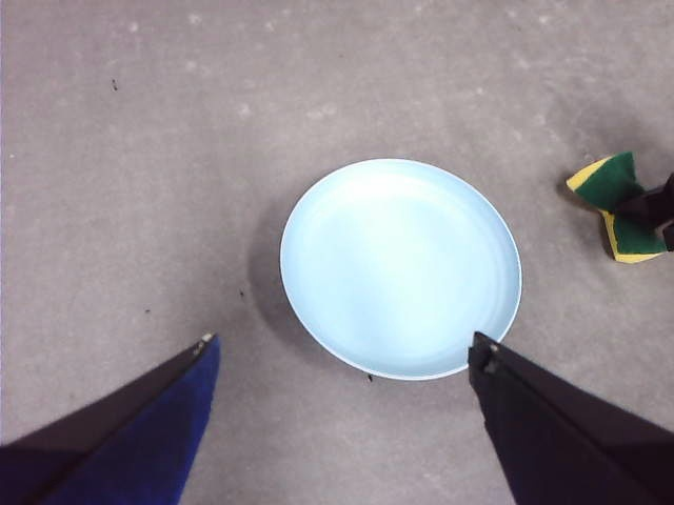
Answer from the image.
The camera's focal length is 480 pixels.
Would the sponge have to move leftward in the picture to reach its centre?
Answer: yes
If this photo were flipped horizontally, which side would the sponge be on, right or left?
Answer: left
